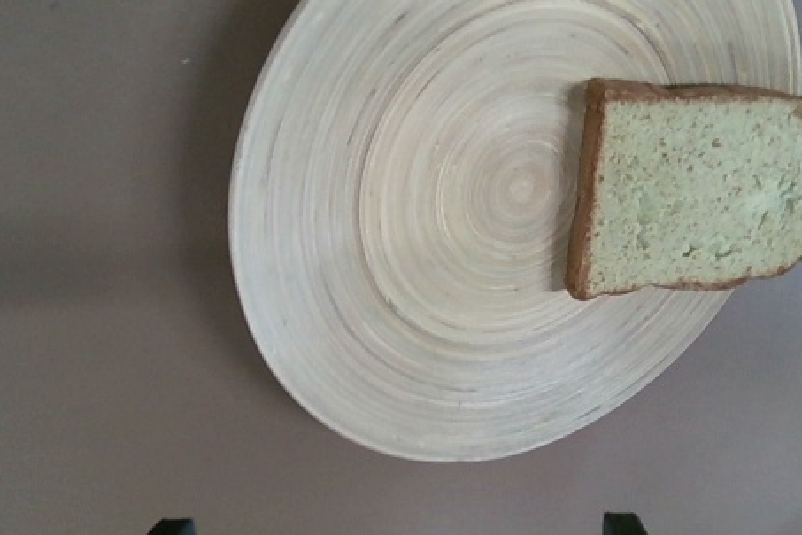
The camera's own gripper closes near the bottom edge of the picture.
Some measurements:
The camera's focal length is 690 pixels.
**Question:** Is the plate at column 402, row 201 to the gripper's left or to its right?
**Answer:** left

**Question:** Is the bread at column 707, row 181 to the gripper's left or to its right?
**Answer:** right

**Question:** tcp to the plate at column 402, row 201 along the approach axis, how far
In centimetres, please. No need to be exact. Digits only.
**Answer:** 17

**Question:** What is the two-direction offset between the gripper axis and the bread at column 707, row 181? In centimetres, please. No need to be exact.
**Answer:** 15 right; 9 up

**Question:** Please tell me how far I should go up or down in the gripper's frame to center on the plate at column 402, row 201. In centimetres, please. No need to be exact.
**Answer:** 8 up

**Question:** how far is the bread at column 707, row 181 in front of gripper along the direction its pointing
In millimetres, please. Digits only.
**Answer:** 199

